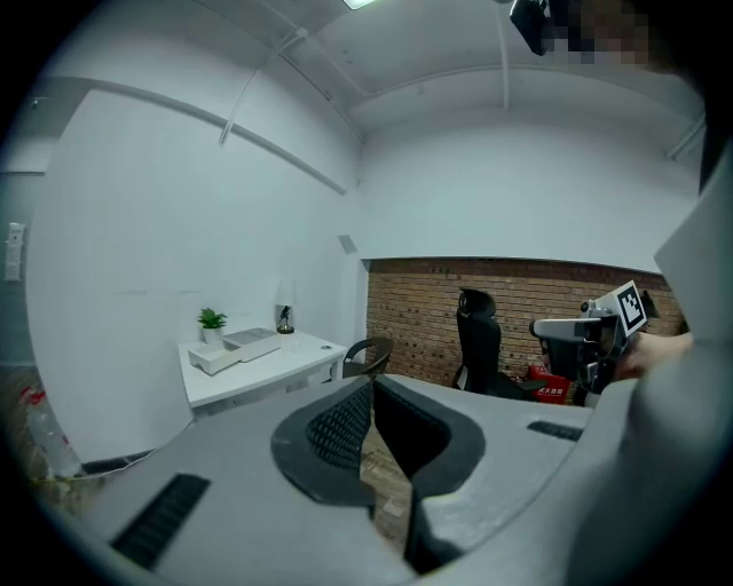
Tell me how far into the scene point (379, 354) sits, measured from the camera.
147 cm.
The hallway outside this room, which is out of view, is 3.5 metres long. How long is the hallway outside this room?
3.5 metres
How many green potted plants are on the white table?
Just one
Please compute the straight-line distance between point (387, 160) and the desk located at (265, 364).
218 cm.
What's the distance to the desk located at (265, 364) from the camera position?
69 cm.
Could you check which is nearer to the camera, point (474, 207) or point (339, 306)?
Point (474, 207).
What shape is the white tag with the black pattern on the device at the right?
Roughly square
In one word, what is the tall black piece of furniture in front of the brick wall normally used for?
Sitting
